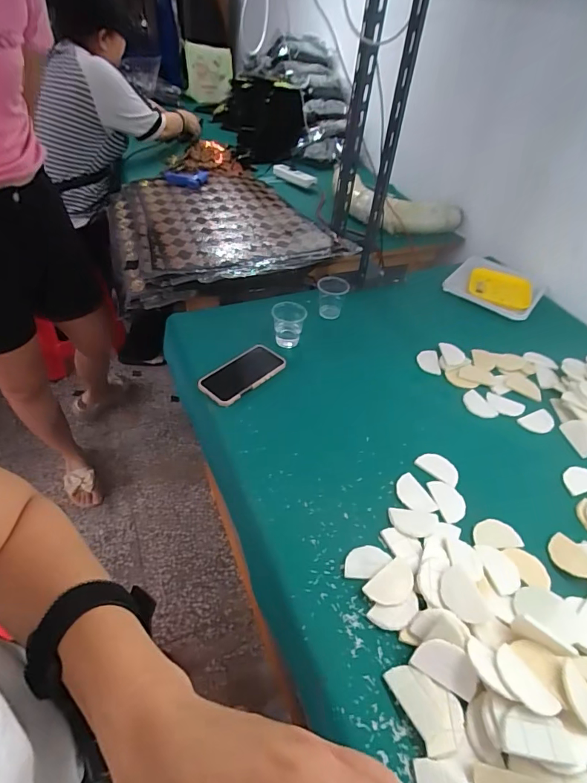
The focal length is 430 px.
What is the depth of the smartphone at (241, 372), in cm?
80.2
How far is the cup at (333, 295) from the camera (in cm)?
95.0
